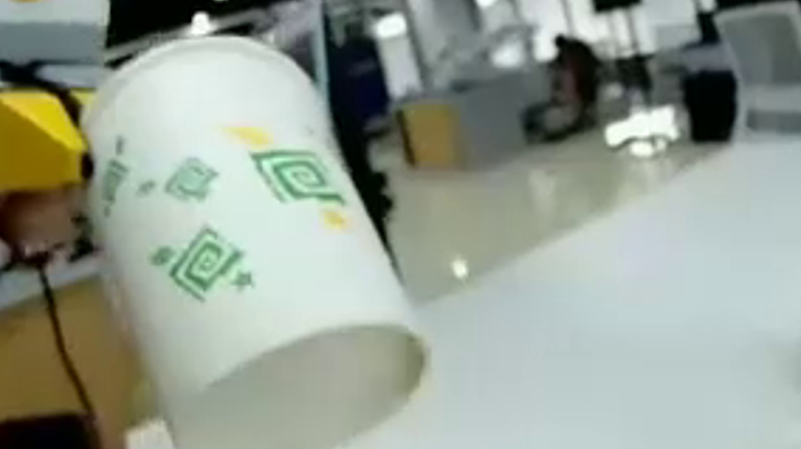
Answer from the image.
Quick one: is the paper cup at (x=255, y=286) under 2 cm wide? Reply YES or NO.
NO

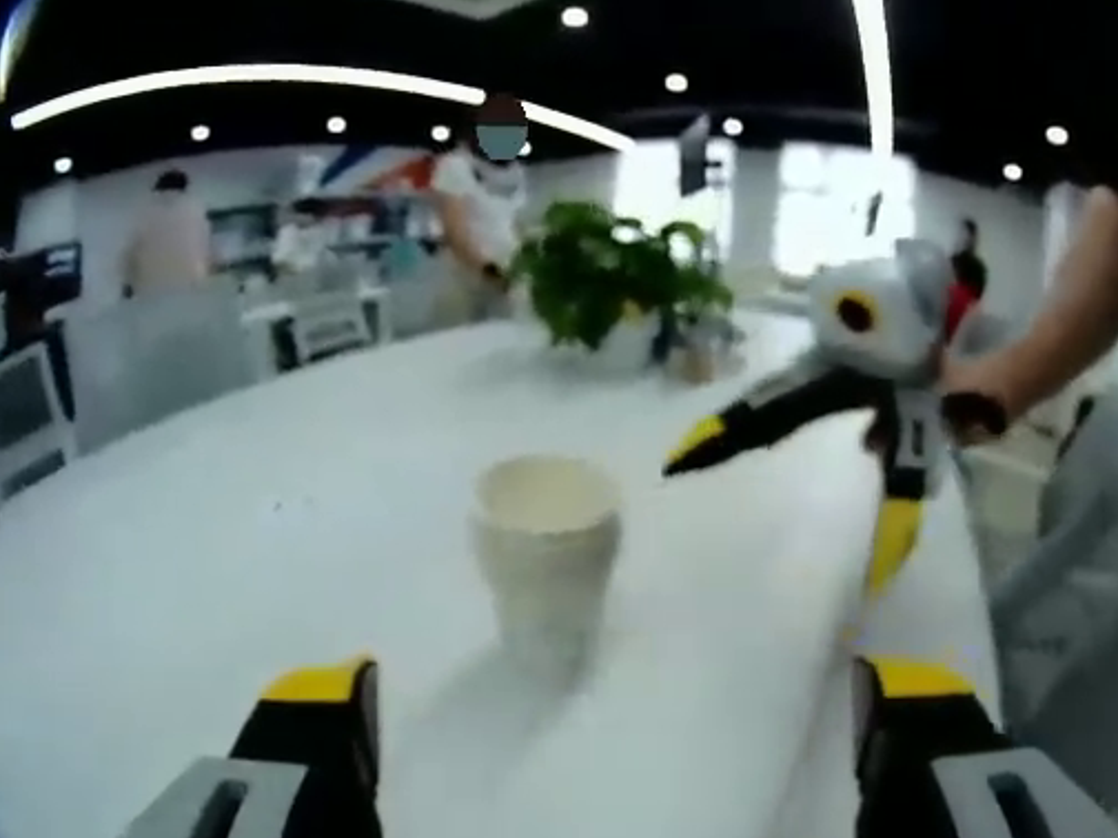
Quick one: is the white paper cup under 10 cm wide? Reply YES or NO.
YES

